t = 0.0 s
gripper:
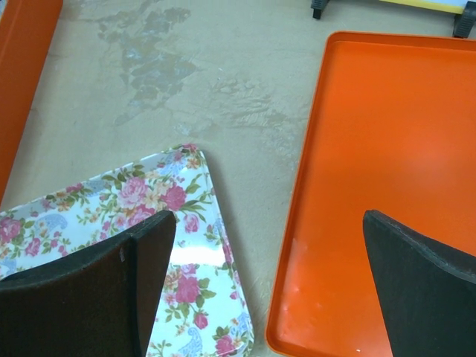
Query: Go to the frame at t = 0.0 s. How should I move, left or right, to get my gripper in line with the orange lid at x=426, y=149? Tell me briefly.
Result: Should be right.
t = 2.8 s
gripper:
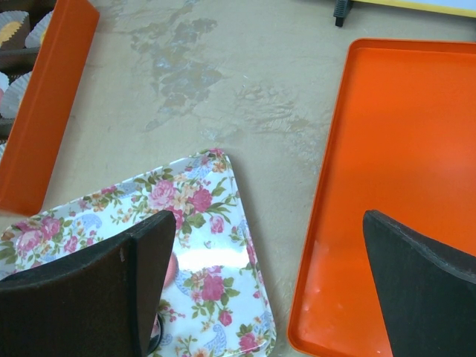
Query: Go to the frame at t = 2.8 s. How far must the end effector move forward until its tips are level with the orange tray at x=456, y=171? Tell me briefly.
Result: Roughly 0.114 meters ahead of the tips.
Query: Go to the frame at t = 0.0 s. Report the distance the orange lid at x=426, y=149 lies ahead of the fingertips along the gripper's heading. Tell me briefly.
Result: 0.134 meters forward.
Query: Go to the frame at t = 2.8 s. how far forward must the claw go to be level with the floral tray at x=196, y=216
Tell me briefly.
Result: 0.105 meters ahead.
